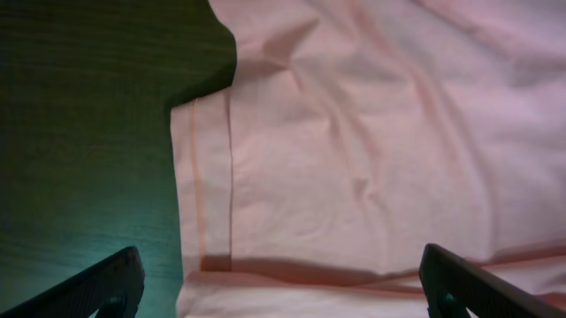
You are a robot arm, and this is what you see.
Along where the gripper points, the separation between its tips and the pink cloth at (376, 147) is 12.7 cm.
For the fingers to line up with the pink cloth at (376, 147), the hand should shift 6.9 cm right.
